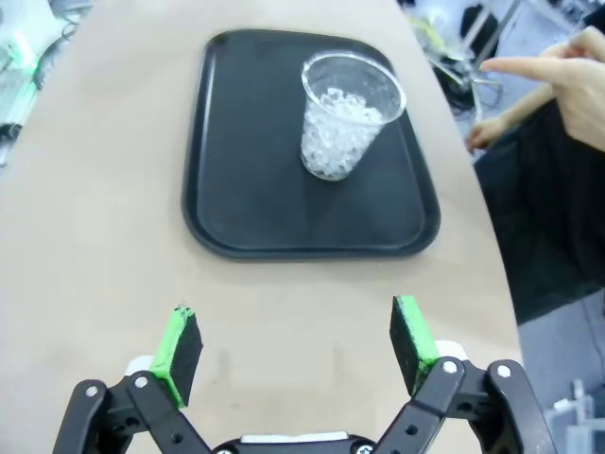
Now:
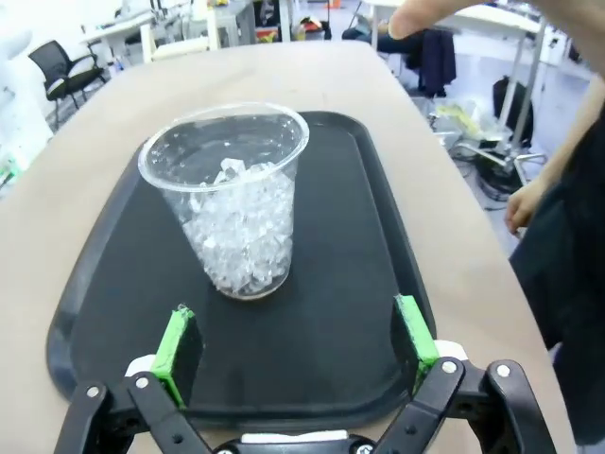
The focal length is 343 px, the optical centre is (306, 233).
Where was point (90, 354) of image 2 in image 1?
[232, 233]
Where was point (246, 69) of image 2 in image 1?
out of view
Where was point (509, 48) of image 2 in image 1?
out of view
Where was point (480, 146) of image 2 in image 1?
[441, 60]
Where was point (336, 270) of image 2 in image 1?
[383, 179]
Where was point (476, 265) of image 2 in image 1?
[458, 188]
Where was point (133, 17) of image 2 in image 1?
out of view
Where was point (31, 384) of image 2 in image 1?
[180, 264]
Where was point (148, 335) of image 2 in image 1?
[276, 216]
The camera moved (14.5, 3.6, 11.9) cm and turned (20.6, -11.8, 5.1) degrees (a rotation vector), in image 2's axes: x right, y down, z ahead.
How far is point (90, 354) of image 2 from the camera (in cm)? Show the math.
Match in image 1: (232, 233)
Lens distortion: too large to triangulate
Estimated depth: about 18.8 cm
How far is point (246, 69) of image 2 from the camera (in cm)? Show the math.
Match in image 1: out of view, so can't triangulate
Estimated depth: about 57.6 cm
